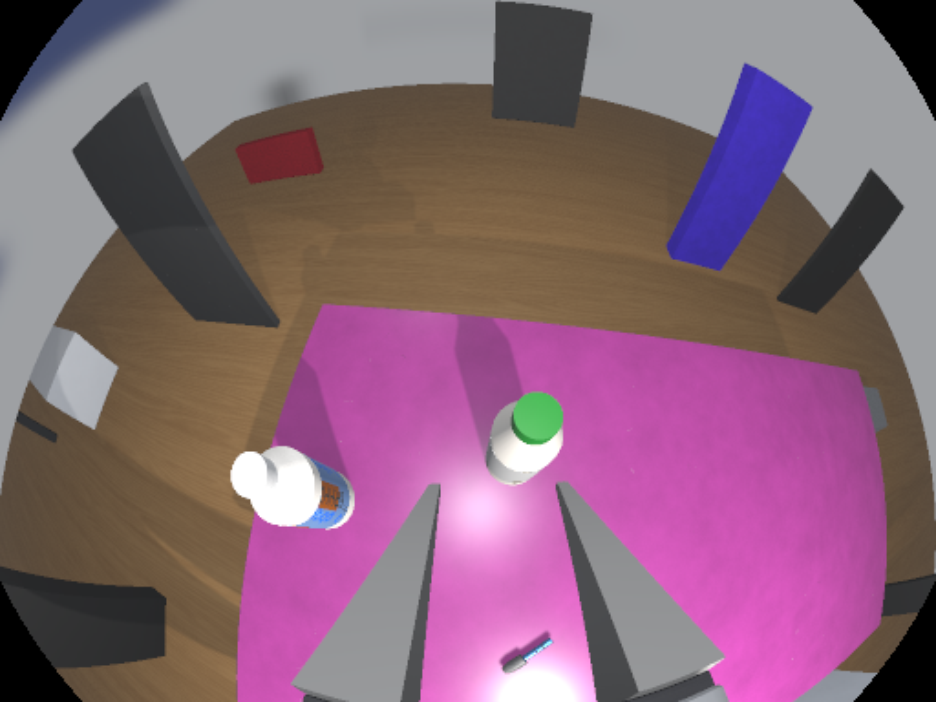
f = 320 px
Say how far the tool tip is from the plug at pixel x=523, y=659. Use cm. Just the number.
21.8
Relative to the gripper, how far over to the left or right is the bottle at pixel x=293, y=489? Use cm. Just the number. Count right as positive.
-12.8
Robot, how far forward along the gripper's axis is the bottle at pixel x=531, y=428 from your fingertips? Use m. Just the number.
0.056
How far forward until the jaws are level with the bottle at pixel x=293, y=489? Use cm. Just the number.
3.7
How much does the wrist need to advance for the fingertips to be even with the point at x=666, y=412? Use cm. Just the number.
17.7
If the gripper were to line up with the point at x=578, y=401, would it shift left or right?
right
